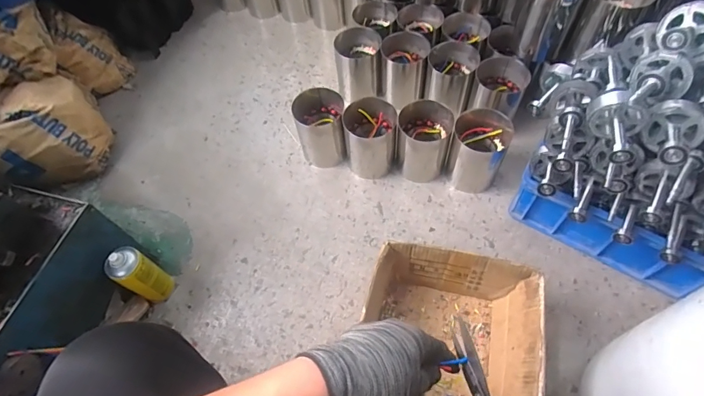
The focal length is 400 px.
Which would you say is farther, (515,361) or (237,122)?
(237,122)

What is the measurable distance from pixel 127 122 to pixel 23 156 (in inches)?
10.36

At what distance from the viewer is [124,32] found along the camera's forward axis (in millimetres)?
1168

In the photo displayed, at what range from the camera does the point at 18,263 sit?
64.2 centimetres

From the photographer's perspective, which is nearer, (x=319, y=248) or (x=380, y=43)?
(x=319, y=248)

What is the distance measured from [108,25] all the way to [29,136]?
0.471 metres

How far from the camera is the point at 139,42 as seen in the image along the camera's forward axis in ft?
3.962

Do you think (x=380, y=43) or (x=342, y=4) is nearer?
(x=380, y=43)

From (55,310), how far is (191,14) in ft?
3.416

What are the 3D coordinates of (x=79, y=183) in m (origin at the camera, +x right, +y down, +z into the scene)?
(-0.678, -0.037, 1.005)

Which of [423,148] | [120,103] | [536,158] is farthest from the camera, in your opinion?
[120,103]

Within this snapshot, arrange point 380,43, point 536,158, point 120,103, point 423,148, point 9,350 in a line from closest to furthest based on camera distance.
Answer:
1. point 9,350
2. point 536,158
3. point 423,148
4. point 380,43
5. point 120,103

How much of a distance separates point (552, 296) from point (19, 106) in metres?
1.212

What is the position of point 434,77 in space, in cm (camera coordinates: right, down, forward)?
(20.2, -29.7, 99.2)

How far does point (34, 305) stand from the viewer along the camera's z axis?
62.9 centimetres

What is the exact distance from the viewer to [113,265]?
28.14 inches

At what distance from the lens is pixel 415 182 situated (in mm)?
974

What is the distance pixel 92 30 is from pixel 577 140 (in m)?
1.274

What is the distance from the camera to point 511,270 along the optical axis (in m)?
0.714

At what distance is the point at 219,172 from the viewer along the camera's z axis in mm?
1007

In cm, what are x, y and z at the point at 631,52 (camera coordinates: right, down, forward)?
(47.5, -24.6, 68.6)

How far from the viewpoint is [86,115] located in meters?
0.968

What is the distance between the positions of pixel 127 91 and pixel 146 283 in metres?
0.666
